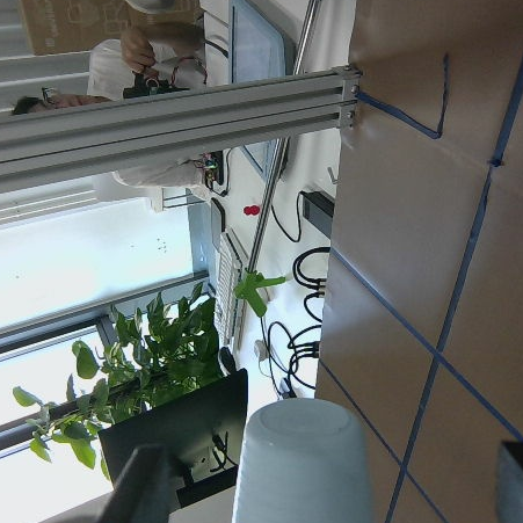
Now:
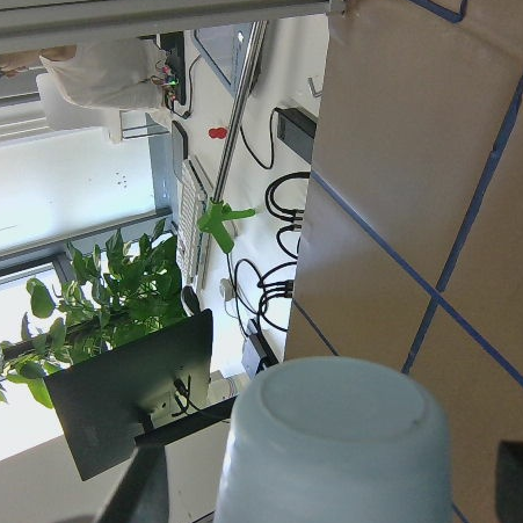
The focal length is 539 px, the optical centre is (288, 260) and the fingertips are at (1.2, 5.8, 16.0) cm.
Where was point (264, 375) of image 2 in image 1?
[264, 407]
